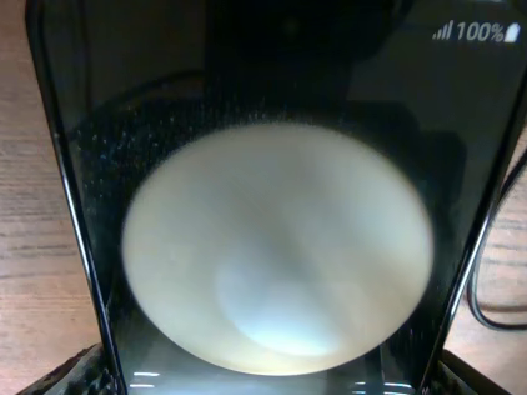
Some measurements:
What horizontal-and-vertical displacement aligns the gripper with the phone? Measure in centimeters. 2.0 cm to the right, 6.6 cm up
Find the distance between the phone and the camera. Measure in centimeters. 6.0 cm
